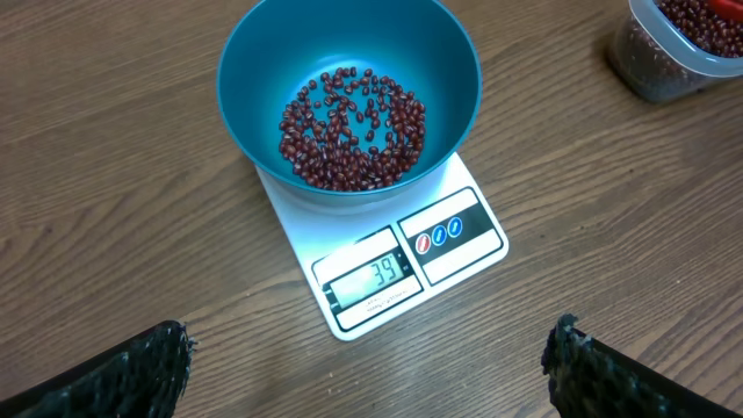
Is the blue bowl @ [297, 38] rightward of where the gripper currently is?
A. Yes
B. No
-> B.
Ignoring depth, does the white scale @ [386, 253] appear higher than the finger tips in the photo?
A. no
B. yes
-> B.
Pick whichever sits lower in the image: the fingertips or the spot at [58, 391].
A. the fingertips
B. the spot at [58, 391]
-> B.
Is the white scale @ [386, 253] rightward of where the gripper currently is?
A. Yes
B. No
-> A.
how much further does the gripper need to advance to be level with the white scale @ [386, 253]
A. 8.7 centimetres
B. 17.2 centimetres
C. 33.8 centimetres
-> B.
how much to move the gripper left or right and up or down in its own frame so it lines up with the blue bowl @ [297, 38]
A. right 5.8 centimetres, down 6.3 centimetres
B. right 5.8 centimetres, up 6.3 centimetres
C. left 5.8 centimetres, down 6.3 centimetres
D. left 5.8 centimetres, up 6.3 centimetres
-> D.
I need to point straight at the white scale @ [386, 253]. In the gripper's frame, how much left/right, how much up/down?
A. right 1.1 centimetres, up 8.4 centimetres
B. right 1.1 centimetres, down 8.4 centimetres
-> B.
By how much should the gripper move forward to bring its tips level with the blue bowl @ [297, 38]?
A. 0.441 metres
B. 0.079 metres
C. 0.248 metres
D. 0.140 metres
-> C.
